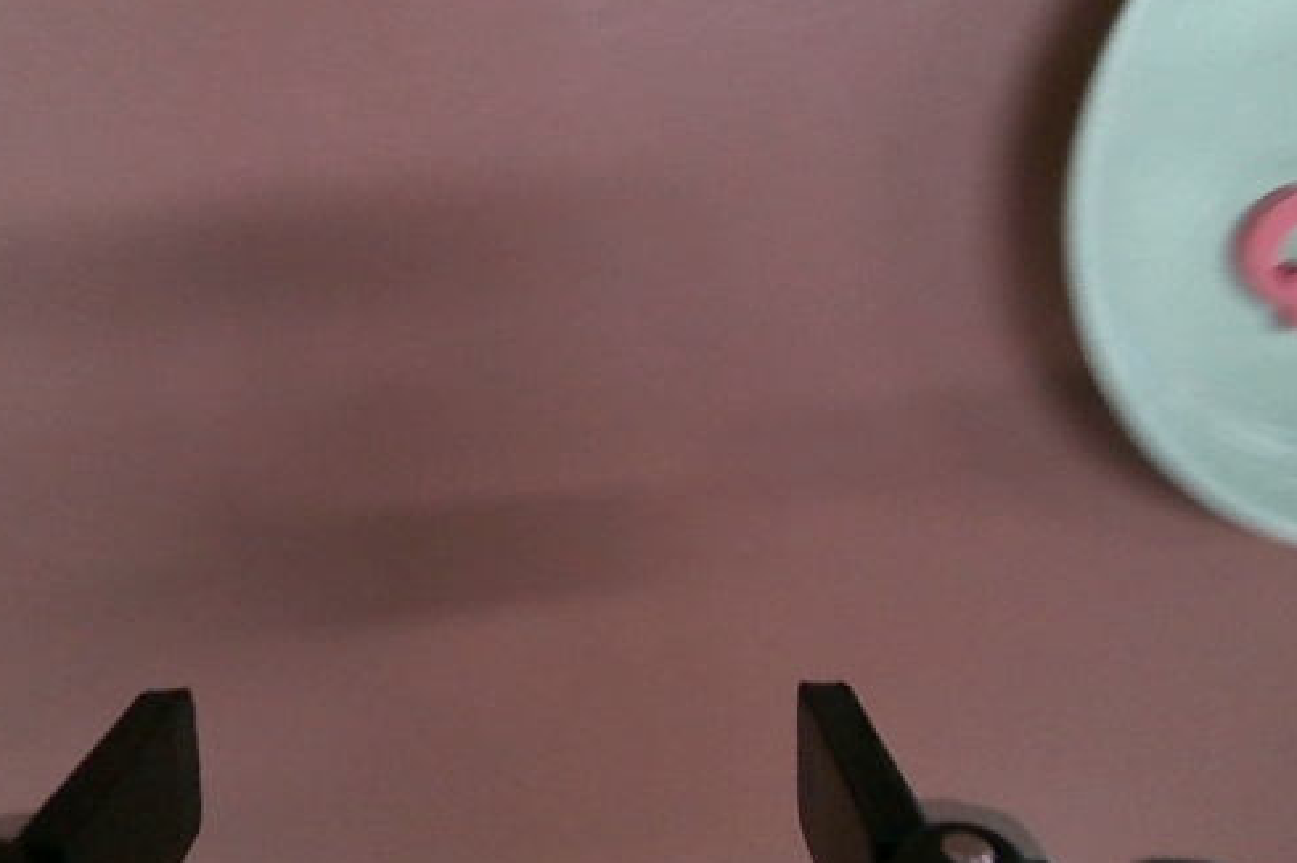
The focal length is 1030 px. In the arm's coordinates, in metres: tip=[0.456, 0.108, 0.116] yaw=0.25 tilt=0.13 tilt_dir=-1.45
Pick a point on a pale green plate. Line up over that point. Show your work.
Pale green plate: at (1250, 75)
Spot straight below the gripper: (527, 440)
Gap right in the image: about 0.184 m
Gap up in the image: about 0.095 m
Image right, in the arm's axes = (cos(yaw), sin(yaw)) = (cos(0.25), sin(0.25)) = (0.969, 0.247)
Image up, in the arm's axes = (-sin(yaw), cos(yaw)) = (-0.247, 0.969)
Move = gap right * image right + gap up * image up = 0.184 * (0.969, 0.247) + 0.095 * (-0.247, 0.969) = (0.155, 0.138) m
New position = tip + move = (0.456, 0.108) + (0.155, 0.138) = (0.611, 0.246) m
Length of the move = sqrt(0.155^2 + 0.138^2) = 0.208 m
Already lined up (within 0.02 m)? 0.208 >= 0.02, so no
